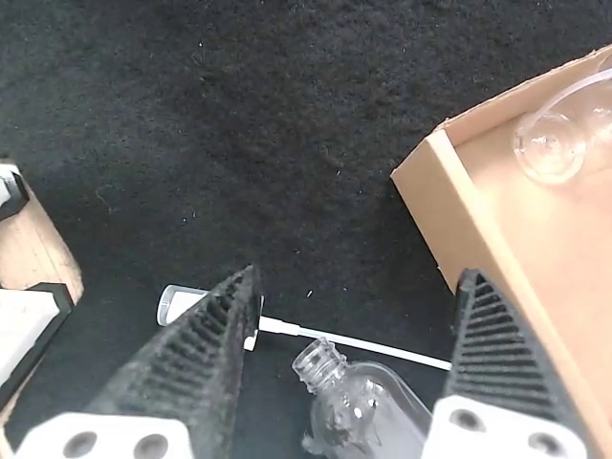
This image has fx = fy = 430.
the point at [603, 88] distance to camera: 21.8 cm
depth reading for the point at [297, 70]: 21.5 cm
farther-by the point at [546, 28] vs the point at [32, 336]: 5.3 cm
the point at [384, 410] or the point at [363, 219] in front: the point at [384, 410]
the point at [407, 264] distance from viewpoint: 20.4 cm
